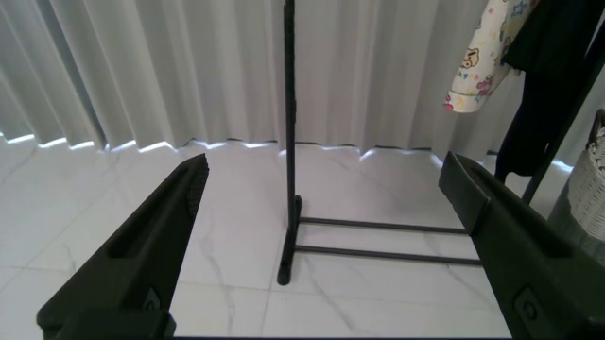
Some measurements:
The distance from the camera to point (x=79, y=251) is 1.0 meters.
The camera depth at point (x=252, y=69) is 1.4 meters.
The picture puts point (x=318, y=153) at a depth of 1.6 meters.
